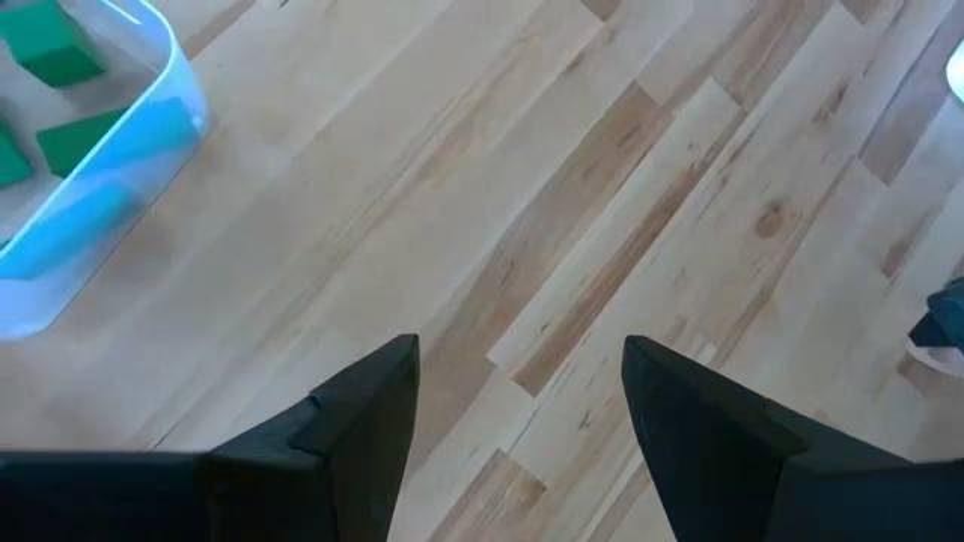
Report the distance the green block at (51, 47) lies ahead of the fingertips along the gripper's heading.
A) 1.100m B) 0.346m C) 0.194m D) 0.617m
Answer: C) 0.194m
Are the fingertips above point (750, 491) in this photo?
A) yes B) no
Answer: A) yes
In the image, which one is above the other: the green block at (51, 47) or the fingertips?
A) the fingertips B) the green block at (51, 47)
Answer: B) the green block at (51, 47)
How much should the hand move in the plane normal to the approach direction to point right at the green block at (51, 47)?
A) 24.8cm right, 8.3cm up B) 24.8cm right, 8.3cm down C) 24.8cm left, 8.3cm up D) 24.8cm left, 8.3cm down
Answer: C) 24.8cm left, 8.3cm up
